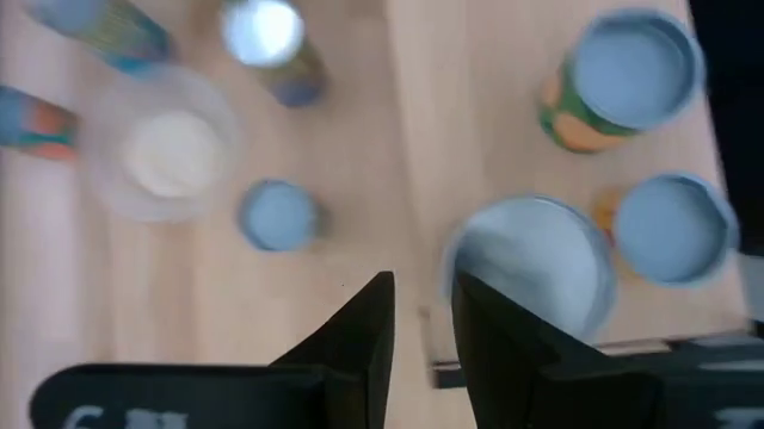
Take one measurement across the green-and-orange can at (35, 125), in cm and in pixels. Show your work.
Physical span ≈ 5.8 cm
Opposite edges: (28, 153), (43, 100)
Span in pixels = sqrt((43 - 28)^2 + (153 - 100)^2) = 55 px
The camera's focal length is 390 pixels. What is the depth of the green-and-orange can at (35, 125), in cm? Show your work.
Depth = focal length * physical span / span in pixels = 390 * 5.8 / 55 = 41.1 cm
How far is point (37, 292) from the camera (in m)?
0.420
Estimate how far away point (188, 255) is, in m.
0.416
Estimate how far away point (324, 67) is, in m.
0.419
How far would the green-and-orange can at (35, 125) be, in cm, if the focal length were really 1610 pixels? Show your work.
Depth = focal length * physical span / span in pixels = 1610 * 5.8 / 55 = 169.8 cm
